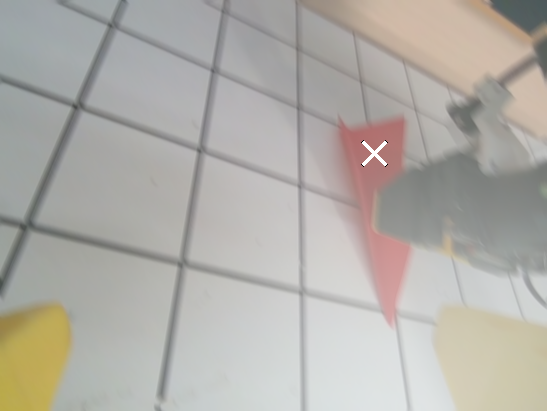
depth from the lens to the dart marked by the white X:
402 millimeters.
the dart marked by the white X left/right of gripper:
Right.
